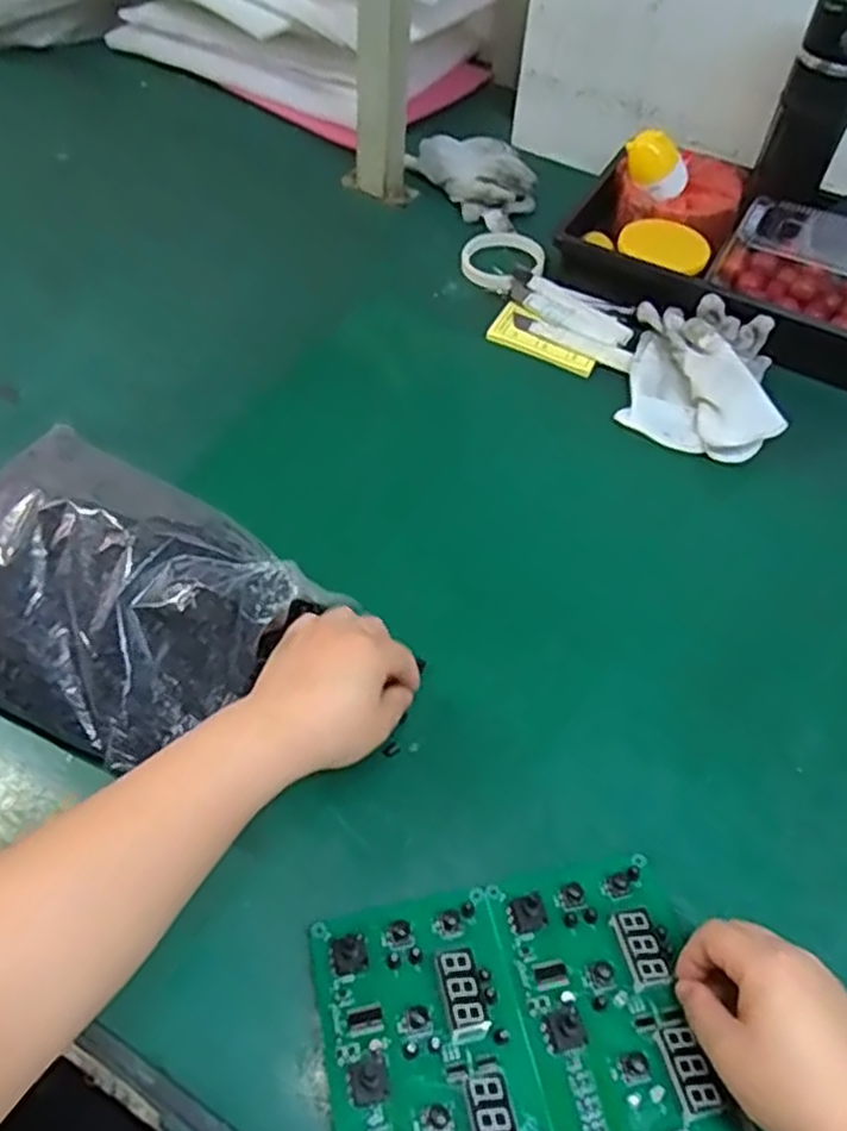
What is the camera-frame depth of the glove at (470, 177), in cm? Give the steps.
Opposite edges: (420, 141), (512, 227)
Physical size across the line of sight: about 14.6 cm
Apparent size = sqrt((512 - 420)^2 + (227 - 141)^2) = 126 px
Focal length: about 800 px
Distance from the camera = focal length * physical size / apparent size = 800 * 14.6 / 126 = 92.7 cm
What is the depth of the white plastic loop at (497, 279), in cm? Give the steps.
Opposite edges: (460, 264), (545, 264)
Physical size across the line of sight: about 9.0 cm
Apparent size = 545 - 460 = 85 px
Distance from the camera = focal length * physical size / apparent size = 800 * 9.0 / 85 = 84.7 cm
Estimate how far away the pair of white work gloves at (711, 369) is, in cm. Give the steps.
Opposite edges: (613, 418), (785, 419)
Physical size across the line of sight: about 15.6 cm
Apparent size = sqrt((785 - 613)^2 + (419 - 418)^2) = 172 px
Distance from the camera = focal length * physical size / apparent size = 800 * 15.6 / 172 = 72.6 cm
